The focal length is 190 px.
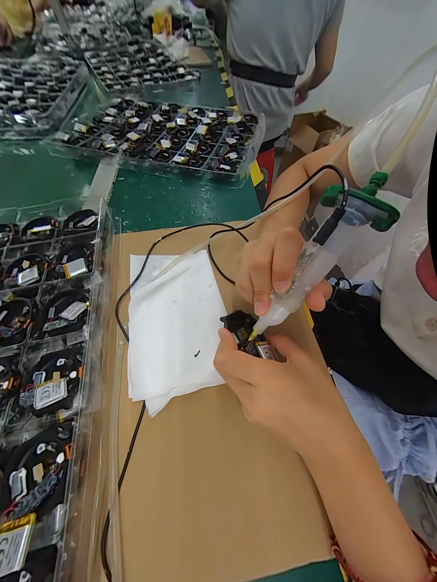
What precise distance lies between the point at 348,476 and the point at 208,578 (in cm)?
12.9

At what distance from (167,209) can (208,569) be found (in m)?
0.42

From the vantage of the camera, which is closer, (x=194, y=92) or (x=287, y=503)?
(x=287, y=503)

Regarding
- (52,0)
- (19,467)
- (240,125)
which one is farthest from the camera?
(52,0)

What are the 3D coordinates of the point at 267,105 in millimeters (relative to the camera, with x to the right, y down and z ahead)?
(206, -774, 778)

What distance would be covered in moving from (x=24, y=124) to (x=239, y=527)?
824mm

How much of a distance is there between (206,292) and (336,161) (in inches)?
9.58

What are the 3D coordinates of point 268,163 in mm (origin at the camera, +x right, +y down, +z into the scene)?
(299, -767, 1118)

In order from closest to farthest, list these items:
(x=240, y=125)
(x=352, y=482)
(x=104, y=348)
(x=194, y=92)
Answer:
(x=352, y=482), (x=104, y=348), (x=240, y=125), (x=194, y=92)

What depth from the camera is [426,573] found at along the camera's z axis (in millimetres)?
105

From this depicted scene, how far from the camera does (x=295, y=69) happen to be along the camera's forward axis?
2.554 feet

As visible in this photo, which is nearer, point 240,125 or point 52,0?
point 240,125

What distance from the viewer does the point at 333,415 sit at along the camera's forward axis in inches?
5.39

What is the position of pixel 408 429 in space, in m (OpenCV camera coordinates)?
(0.292, 0.213, 0.286)

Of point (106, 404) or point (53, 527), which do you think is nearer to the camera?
point (53, 527)

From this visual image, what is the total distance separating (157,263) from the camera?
0.27m

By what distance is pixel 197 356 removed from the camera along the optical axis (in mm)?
208

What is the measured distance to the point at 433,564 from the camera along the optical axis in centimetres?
10.8

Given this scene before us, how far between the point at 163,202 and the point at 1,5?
2130 mm

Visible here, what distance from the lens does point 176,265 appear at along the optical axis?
259mm

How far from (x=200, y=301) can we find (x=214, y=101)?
0.86 metres

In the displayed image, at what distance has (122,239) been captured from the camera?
0.982 feet

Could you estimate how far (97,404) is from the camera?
0.19 metres
